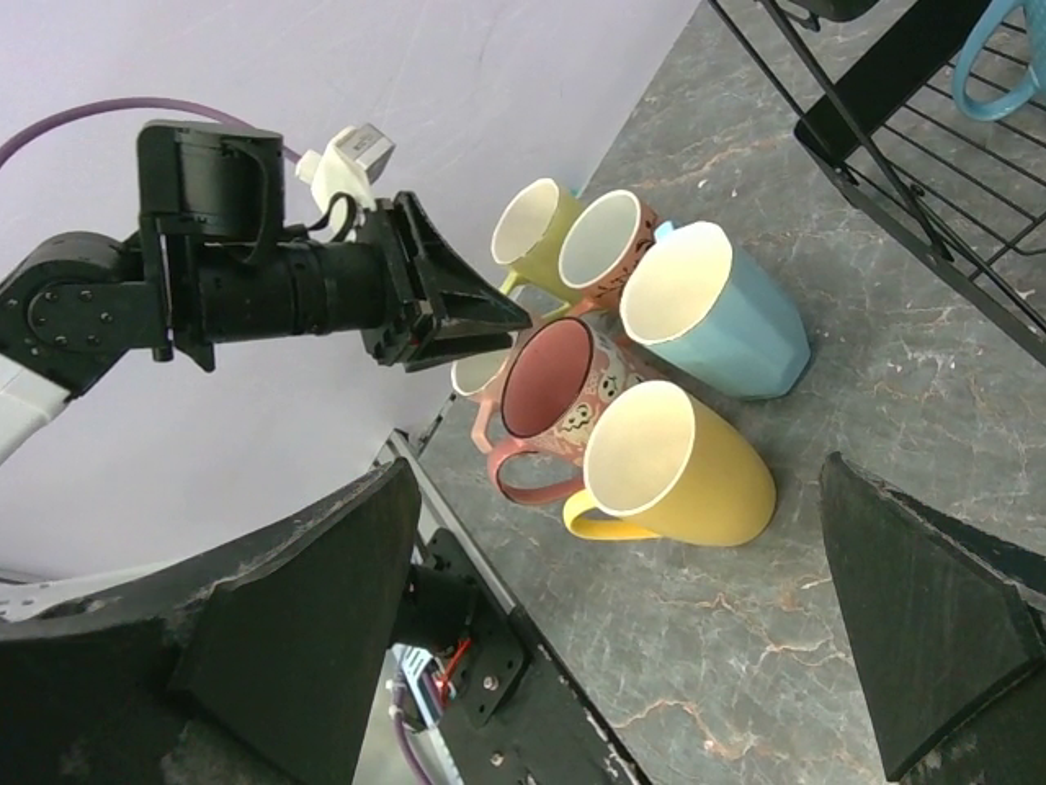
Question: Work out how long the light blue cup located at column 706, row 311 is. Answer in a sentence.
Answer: Measured along its longest side, the light blue cup located at column 706, row 311 is about 121 mm.

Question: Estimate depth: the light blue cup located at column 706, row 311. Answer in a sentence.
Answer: From the viewpoint of this photo, the light blue cup located at column 706, row 311 is 386 mm away.

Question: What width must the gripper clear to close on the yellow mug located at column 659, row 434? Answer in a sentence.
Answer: Width-wise, the yellow mug located at column 659, row 434 comes in at 109 mm.

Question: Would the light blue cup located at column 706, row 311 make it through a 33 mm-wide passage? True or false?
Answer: False

